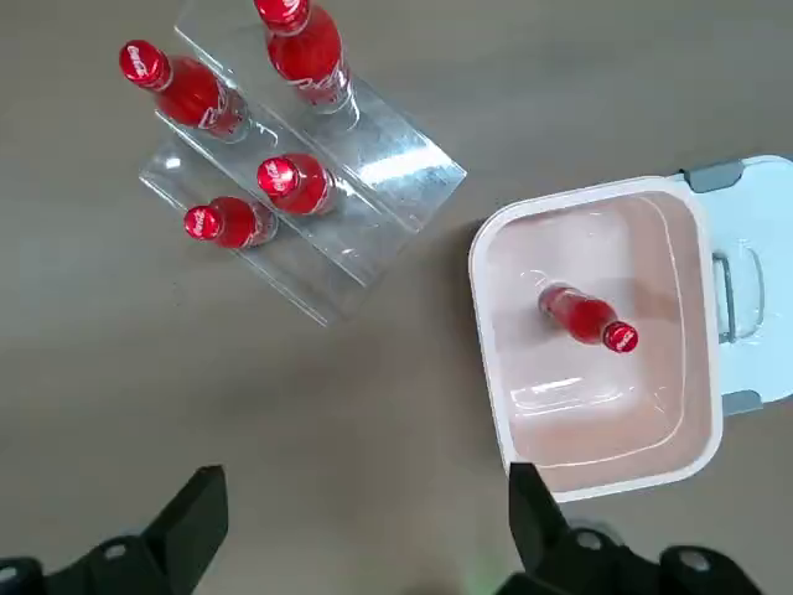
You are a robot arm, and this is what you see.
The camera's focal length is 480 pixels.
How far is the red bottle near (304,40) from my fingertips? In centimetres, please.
26.1
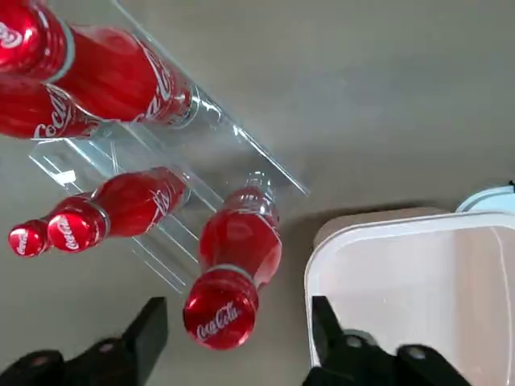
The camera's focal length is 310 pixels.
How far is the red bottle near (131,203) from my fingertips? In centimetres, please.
12.4
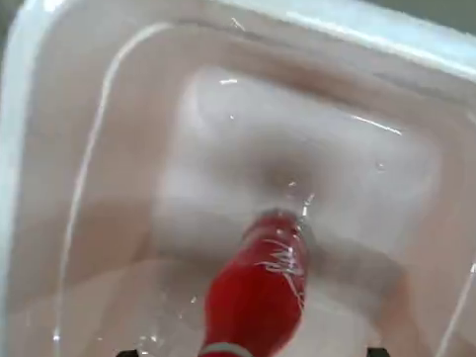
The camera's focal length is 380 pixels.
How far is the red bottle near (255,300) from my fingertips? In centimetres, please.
2.7
